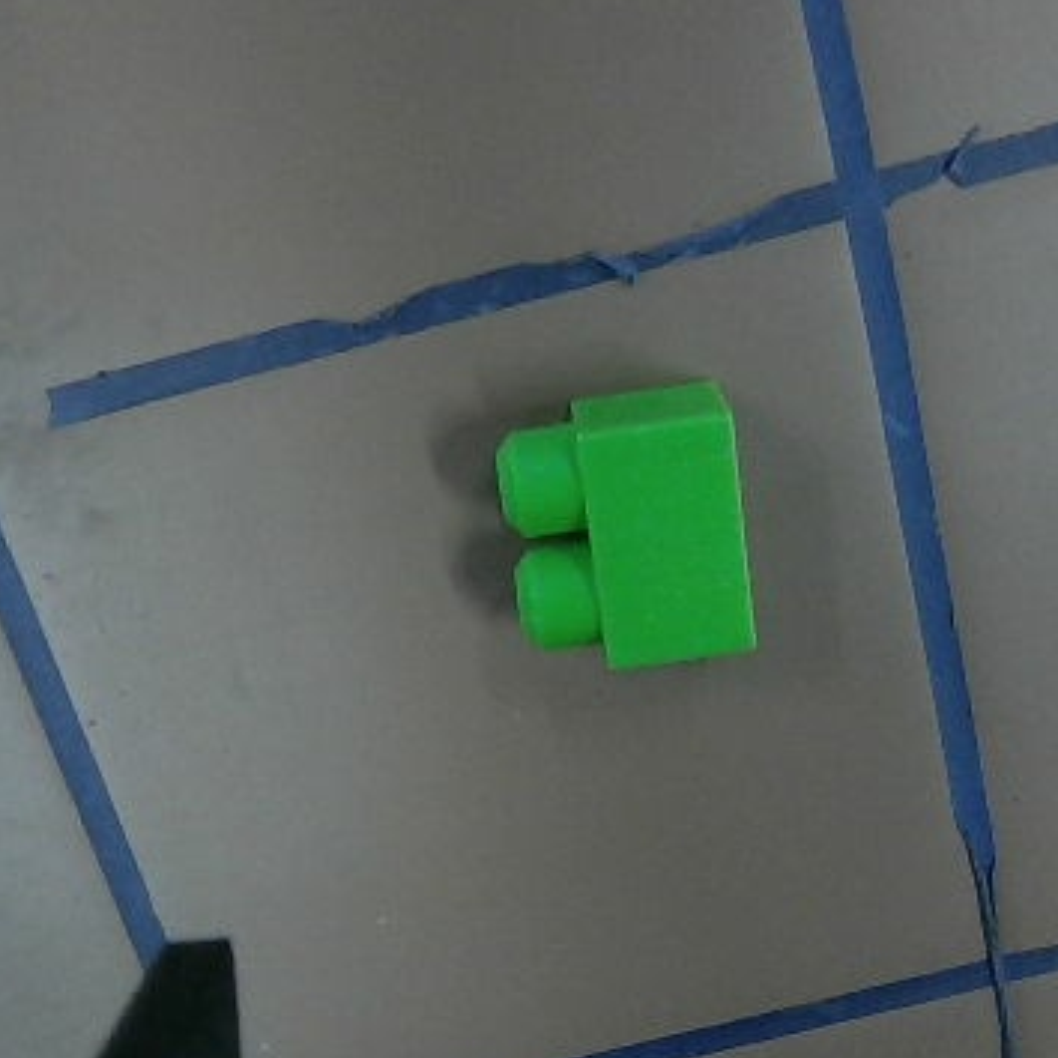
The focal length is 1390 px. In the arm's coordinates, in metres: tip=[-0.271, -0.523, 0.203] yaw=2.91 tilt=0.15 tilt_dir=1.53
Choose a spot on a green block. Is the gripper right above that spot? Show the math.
Green block: at (635, 482)
Where the gripper would land: (576, 513)
Offset right in the image: about 0.014 m
Offset up in the image: about 0.009 m
Image right, in the arm's axes = (cos(yaw), sin(yaw)) = (cos(2.91), sin(2.91)) = (-0.973, 0.230)
Image up, in the arm's axes = (-sin(yaw), cos(yaw)) = (-0.230, -0.973)
Move = offset right * image right + offset up * image up = 0.014 * (-0.973, 0.230) + 0.009 * (-0.230, -0.973) = (-0.016, -0.006) m
Goal = tip + move = (-0.271, -0.523) + (-0.016, -0.006) = (-0.287, -0.529) m
Length of the move = sqrt((-0.016)^2 + (-0.006)^2) = 0.017 m
Lined up (within 0.02 m)? 0.017 < 0.02, so yes
